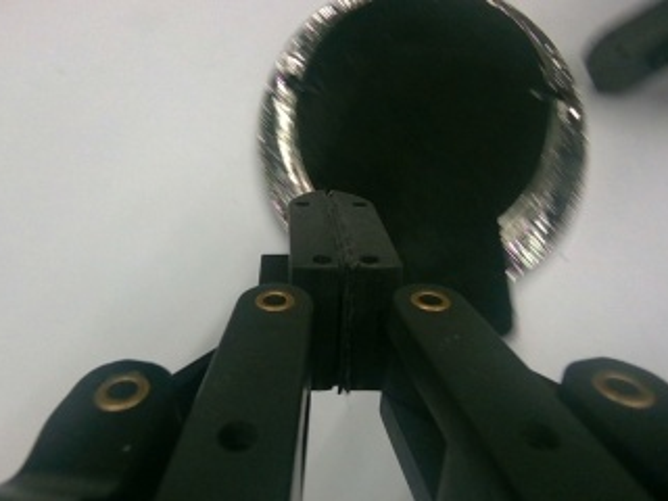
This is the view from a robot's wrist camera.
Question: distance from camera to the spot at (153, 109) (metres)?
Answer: 0.199 metres

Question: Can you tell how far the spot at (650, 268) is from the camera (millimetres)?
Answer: 161 millimetres

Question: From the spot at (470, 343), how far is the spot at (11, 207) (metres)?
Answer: 0.184 metres

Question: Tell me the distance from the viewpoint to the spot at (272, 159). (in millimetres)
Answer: 183 millimetres

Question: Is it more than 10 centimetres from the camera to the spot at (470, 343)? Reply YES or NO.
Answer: NO

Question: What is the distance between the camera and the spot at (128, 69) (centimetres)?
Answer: 21.2 centimetres

